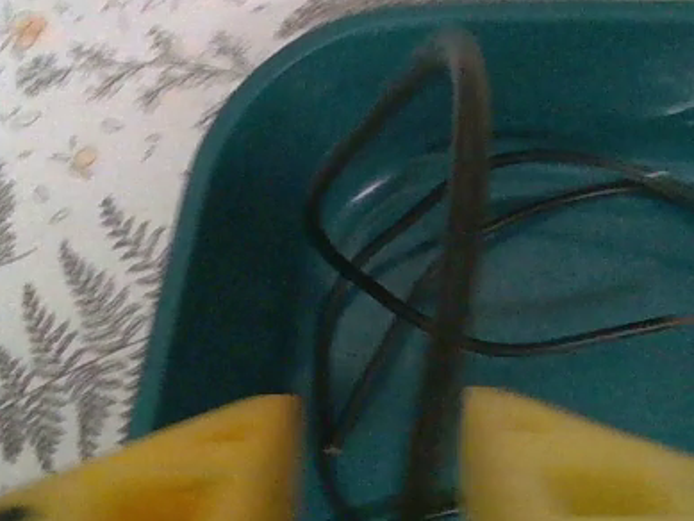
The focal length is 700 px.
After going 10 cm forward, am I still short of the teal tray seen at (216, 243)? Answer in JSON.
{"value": false}
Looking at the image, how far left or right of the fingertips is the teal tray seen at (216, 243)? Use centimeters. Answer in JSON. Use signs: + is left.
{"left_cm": 3.6}
